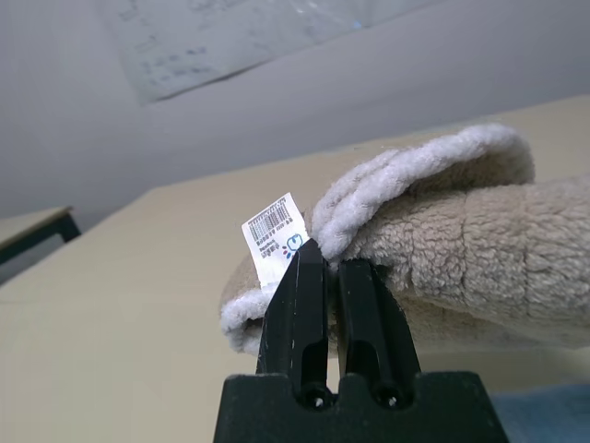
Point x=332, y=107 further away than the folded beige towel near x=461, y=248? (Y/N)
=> Y.
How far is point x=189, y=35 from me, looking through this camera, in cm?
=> Approximately 101.3 centimeters.
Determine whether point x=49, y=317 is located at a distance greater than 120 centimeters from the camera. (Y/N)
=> N.
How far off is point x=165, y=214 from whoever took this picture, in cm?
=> Approximately 85.1 centimeters.
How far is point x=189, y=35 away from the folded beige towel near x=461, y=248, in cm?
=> Approximately 110.4 centimeters.
